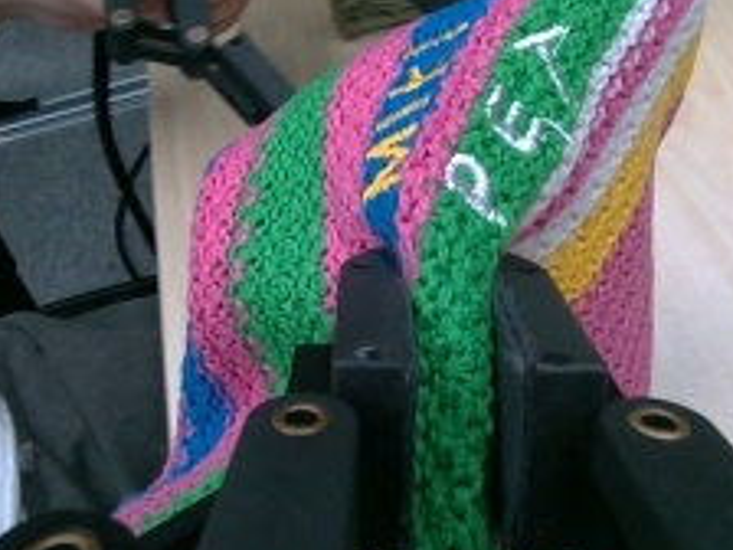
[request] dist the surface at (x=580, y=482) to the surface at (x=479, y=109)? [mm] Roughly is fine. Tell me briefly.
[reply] Around 48 millimetres, point to point.
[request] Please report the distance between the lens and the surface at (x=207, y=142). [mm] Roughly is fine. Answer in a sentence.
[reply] The surface at (x=207, y=142) sits about 342 millimetres away.
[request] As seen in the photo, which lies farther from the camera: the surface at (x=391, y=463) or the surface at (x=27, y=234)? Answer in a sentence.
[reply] The surface at (x=27, y=234) is farther.
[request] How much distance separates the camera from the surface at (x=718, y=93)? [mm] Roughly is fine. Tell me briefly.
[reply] 308 millimetres.
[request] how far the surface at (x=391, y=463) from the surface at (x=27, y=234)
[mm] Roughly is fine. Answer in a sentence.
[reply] The distance is about 1279 millimetres.
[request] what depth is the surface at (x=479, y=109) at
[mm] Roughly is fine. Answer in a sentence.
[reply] It's roughly 94 millimetres from the lens.
